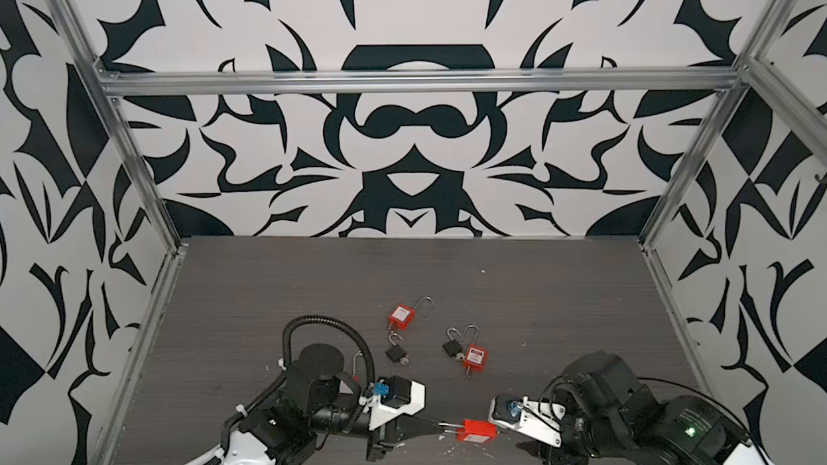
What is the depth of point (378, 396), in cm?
61.6
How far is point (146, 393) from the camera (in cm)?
101.6
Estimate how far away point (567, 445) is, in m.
0.621
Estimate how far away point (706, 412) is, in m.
0.499
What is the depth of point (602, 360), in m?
0.544
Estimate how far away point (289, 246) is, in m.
1.262
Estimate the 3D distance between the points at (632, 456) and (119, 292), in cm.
95.8
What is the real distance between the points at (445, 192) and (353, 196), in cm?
22.1
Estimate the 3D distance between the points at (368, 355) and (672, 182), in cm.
93.5
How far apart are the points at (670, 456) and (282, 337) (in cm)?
41.8
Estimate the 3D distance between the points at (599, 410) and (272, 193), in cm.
88.5
